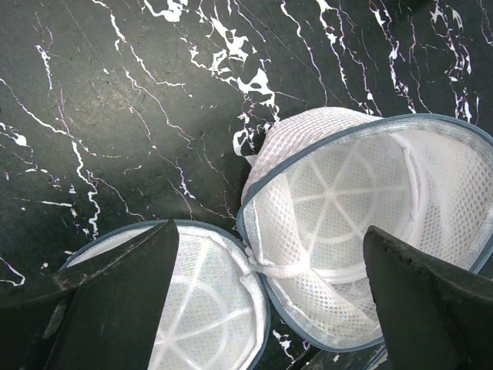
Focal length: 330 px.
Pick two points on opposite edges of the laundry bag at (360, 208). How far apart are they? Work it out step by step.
True span ≈ 16.6 cm
Endpoints: (262, 280), (474, 126)
Span in the image = √((474 - 262)² + (280 - 126)²) = 262 px
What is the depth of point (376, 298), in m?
0.128
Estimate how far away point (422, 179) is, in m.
0.290
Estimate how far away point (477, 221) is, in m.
0.205
